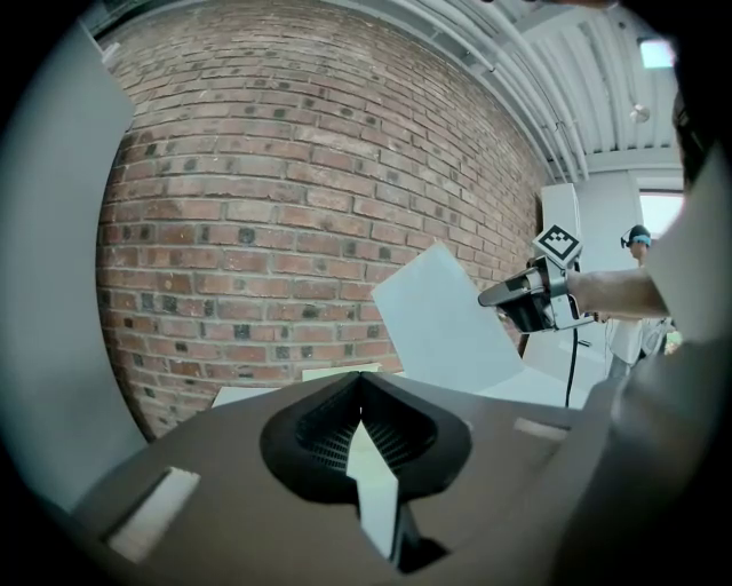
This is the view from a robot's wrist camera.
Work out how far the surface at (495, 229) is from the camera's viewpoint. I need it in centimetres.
~71.0 centimetres
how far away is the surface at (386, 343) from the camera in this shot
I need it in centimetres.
~54.7 centimetres
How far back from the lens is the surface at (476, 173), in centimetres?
~61.4 centimetres
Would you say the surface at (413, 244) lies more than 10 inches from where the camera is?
Yes
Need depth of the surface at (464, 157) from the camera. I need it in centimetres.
~57.6 centimetres
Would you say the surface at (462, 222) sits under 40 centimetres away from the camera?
No
